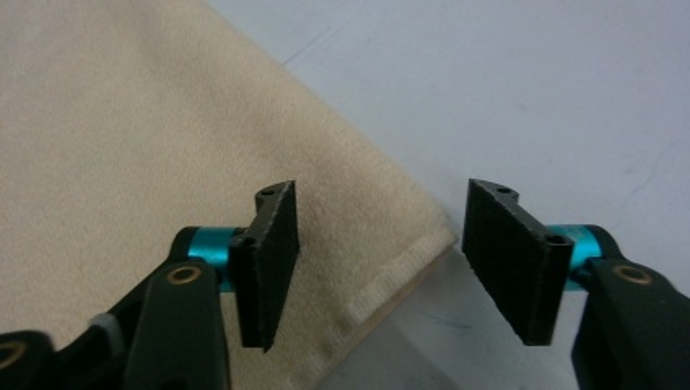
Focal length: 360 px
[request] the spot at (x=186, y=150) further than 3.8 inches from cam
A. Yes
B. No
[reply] A
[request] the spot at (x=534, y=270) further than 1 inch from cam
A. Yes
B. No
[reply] A
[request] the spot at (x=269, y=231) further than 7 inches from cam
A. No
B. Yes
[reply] A
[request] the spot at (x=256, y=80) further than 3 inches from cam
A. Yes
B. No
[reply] A
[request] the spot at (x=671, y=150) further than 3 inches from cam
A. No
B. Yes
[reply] B
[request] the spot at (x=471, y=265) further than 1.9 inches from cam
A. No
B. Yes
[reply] B
